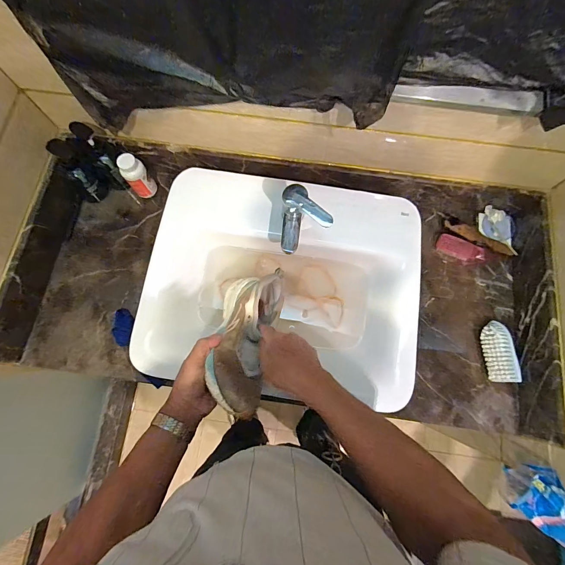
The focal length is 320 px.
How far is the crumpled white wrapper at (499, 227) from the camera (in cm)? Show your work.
Edges: (477, 227), (516, 252)
True span across the view: about 11.4 cm
Span in the image = sqrt((516 - 477)^2 + (252 - 227)^2) = 46 px
Distance from the camera = focal length * true span / span in the image = 320 * 11.4 / 46 = 79.3 cm
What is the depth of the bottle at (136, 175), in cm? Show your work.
Edges: (120, 154), (153, 196)
True span across the view: about 13.0 cm
Span in the image = sqrt((153 - 120)^2 + (196 - 154)^2) = 53 px
Distance from the camera = focal length * true span / span in the image = 320 * 13.0 / 53 = 78.5 cm
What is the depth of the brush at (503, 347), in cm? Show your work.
Edges: (492, 320), (506, 383)
True span across the view: about 14.2 cm
Span in the image = sqrt((506 - 492)^2 + (383 - 320)^2) = 65 px
Distance from the camera = focal length * true span / span in the image = 320 * 14.2 / 65 = 69.9 cm
